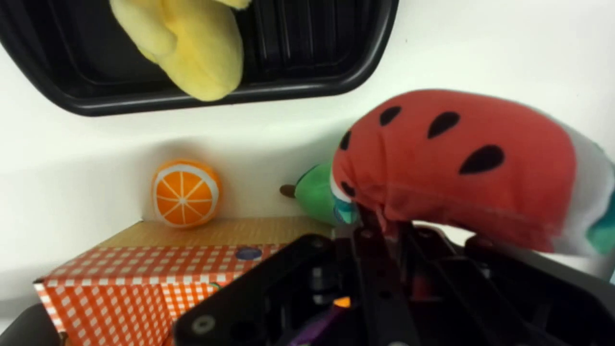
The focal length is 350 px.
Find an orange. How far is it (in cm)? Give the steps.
Position in the image: (186, 181)
Edge pixels: (152, 193), (220, 193)
Apparent size = 220 - 152 = 68 px
True size ≈ 5.0 cm
Distance = focal length · true size / apparent size = 350 · 5.0 / 68 = 25.7 cm
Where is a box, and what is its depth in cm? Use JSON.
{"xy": [116, 294], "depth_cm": 29.5}
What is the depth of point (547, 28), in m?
0.26
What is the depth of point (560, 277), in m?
0.10
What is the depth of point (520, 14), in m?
0.26
